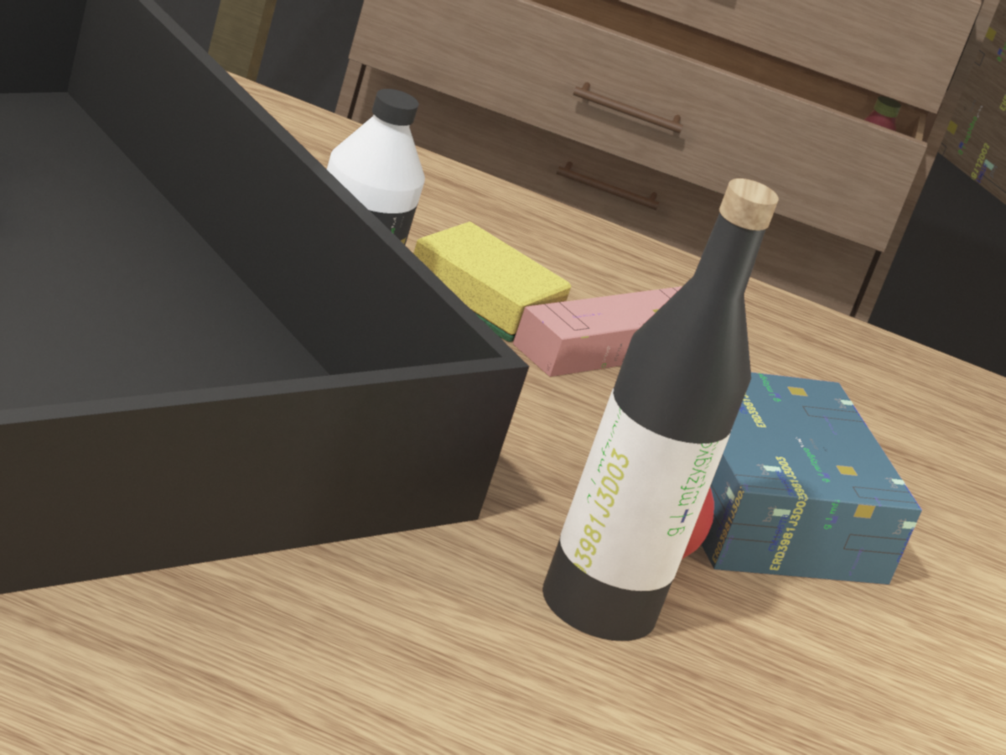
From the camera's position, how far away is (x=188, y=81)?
5.956 feet

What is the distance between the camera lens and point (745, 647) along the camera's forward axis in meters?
1.564

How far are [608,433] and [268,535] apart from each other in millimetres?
216

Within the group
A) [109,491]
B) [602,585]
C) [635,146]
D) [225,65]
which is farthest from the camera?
[225,65]

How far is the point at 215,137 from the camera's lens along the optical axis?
1793mm

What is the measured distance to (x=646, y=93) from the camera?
290.1cm

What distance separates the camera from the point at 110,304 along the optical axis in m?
1.698

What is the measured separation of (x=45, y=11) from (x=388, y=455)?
1.932 ft

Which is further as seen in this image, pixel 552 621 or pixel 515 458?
pixel 515 458

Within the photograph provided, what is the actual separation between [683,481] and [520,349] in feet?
1.201

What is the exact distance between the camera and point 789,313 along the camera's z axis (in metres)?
2.000

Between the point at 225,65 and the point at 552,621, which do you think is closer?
the point at 552,621

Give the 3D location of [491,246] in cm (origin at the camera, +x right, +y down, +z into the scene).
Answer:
(-0.9, -10.0, 187.1)

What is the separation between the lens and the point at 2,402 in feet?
5.106

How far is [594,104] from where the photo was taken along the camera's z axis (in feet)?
9.584

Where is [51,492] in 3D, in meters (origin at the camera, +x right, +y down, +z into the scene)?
(-0.252, 0.064, 1.371)

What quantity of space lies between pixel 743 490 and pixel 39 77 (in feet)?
2.285
